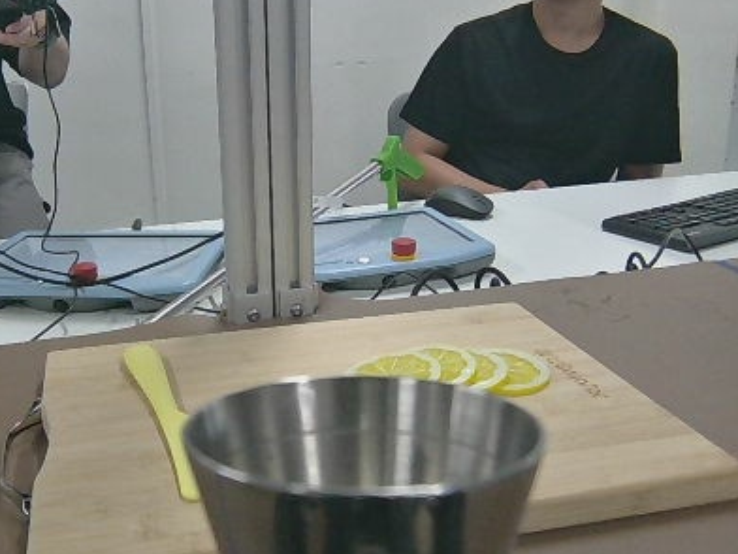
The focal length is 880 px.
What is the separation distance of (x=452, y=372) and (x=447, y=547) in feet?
1.127

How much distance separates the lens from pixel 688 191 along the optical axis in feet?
4.865

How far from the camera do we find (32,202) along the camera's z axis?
1.423m

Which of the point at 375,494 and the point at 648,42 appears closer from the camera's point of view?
the point at 375,494

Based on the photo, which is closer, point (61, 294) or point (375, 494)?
point (375, 494)

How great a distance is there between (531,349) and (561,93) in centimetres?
124.4

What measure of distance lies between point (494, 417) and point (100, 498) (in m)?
0.252

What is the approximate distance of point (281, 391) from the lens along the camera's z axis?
20.2 cm

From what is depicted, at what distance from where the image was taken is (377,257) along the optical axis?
1.053 metres

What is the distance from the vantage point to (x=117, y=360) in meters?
0.535

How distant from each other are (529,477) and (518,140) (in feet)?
5.300

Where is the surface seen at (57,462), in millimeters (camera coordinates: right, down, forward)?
(-153, 91, 420)

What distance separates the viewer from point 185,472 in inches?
16.08

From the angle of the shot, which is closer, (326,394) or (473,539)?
(473,539)

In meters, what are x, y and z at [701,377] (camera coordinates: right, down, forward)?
(0.206, 0.063, 0.567)

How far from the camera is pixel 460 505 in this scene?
159mm

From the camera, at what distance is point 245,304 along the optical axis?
24.56 inches

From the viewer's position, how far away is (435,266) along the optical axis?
1.039 m

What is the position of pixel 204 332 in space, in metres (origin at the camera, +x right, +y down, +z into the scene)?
(-0.116, 0.039, 0.608)

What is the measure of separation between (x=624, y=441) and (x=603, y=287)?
0.293 meters

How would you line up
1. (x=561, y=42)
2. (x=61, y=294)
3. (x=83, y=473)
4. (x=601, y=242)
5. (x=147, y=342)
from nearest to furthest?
(x=83, y=473) < (x=147, y=342) < (x=61, y=294) < (x=601, y=242) < (x=561, y=42)

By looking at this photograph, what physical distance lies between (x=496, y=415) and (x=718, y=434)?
0.344 m

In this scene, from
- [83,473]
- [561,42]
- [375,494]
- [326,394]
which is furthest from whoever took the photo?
[561,42]
